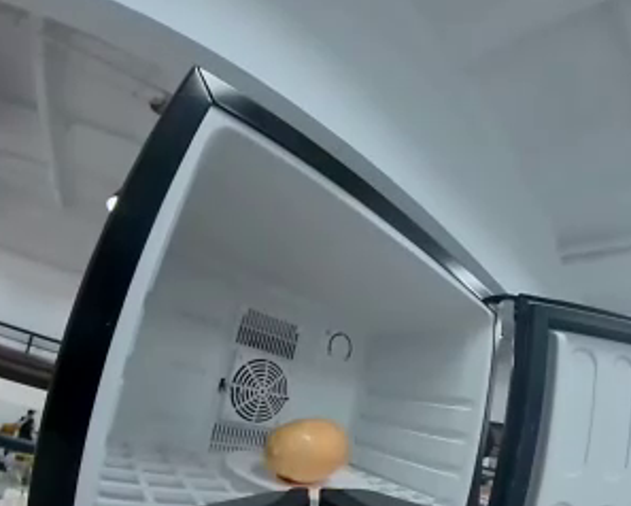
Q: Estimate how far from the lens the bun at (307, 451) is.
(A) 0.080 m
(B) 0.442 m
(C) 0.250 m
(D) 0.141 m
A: (C) 0.250 m
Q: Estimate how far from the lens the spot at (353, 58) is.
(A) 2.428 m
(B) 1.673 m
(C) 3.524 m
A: (B) 1.673 m
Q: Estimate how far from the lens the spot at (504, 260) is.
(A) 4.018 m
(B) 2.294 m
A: (B) 2.294 m
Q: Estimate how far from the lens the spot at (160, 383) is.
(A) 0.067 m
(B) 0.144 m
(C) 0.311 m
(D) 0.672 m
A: (C) 0.311 m
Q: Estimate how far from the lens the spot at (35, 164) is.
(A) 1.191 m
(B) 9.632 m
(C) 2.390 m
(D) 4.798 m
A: (C) 2.390 m
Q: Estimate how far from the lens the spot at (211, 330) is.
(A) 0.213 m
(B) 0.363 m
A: (B) 0.363 m
